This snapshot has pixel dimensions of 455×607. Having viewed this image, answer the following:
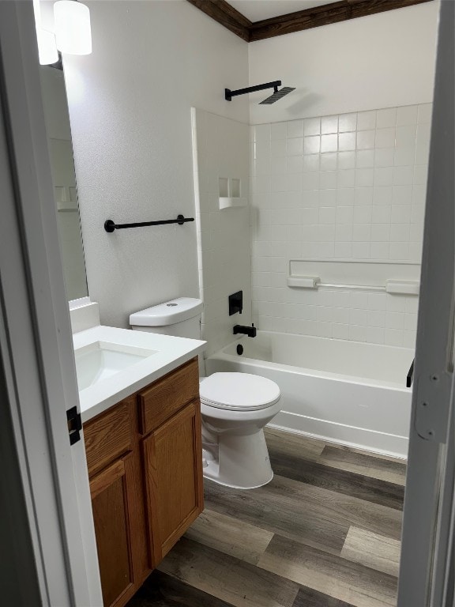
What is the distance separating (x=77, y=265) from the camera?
6.18 ft

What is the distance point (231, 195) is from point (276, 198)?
0.38 m

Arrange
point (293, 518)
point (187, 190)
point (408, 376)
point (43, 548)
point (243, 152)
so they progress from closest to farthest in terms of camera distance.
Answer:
point (43, 548), point (408, 376), point (293, 518), point (187, 190), point (243, 152)

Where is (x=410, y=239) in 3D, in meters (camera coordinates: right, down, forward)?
(1.17, -0.41, 2.82)

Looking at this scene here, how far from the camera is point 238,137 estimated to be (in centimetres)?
302

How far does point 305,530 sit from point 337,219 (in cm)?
197

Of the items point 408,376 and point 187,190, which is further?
point 187,190

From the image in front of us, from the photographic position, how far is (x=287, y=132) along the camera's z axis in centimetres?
304

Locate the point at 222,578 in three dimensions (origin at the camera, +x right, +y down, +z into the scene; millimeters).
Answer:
(-19, 1032, 1649)

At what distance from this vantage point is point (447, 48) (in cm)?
56

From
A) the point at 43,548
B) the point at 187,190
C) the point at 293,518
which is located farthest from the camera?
the point at 187,190

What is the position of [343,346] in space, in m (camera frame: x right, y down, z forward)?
(0.83, 0.31, 3.16)

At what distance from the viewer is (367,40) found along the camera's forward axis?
269 cm

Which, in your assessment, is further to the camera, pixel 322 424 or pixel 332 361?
pixel 332 361

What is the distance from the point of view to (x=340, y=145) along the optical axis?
2902 millimetres

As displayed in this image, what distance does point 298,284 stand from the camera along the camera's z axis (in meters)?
3.20

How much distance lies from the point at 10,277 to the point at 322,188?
8.47ft

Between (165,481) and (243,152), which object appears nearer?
(165,481)

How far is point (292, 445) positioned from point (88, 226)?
164cm

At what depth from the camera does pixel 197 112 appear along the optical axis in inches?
99.4

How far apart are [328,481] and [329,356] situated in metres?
1.15

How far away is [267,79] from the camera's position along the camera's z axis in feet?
9.89

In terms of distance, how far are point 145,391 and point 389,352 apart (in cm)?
210
